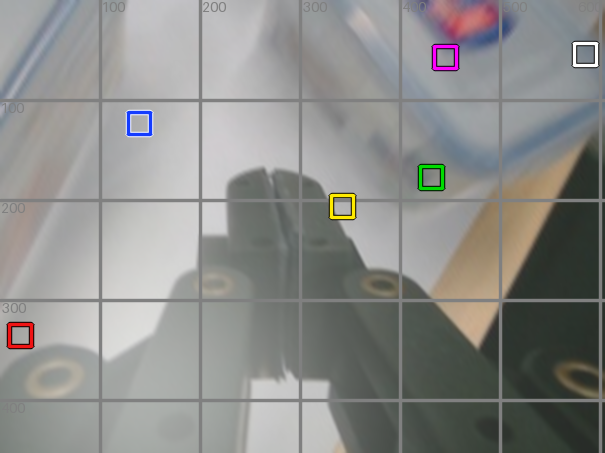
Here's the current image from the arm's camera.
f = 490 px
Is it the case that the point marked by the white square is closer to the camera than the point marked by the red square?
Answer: No.
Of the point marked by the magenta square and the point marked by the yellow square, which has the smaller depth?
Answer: The point marked by the magenta square.
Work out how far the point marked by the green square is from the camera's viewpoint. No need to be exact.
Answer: 17 cm.
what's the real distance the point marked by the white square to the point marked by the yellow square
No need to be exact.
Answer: 10 cm.
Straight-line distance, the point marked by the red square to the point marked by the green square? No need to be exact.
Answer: 14 cm.
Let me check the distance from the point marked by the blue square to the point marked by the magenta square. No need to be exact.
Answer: 11 cm.
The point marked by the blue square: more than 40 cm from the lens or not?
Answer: No.
